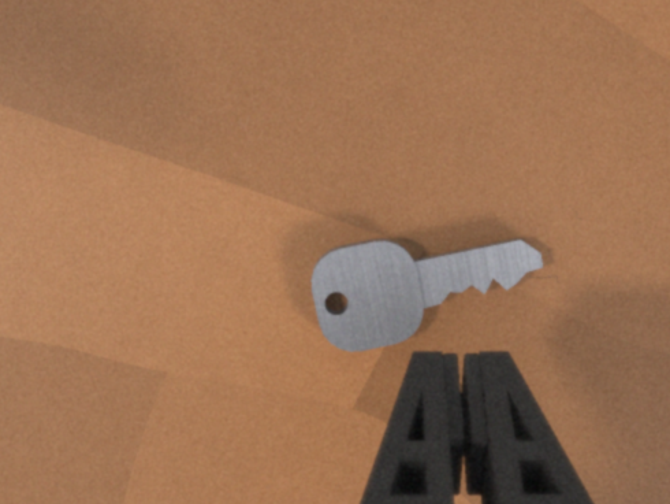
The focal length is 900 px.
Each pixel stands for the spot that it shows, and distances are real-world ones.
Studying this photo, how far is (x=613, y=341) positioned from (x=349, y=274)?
0.161ft

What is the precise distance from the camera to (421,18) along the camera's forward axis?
0.150 meters

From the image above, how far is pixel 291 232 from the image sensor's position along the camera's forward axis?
155 millimetres

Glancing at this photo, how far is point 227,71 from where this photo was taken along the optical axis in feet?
0.496

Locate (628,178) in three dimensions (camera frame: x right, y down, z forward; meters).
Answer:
(0.051, -0.013, 0.154)

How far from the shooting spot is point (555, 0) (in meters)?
0.150

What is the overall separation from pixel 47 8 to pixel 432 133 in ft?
0.213

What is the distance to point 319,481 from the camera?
0.162 m

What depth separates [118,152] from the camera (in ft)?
0.502

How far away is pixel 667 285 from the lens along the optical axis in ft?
0.515

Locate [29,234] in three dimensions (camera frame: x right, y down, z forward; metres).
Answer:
(-0.051, -0.003, 0.155)

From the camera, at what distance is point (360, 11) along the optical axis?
15.0 cm

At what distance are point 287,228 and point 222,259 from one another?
12mm
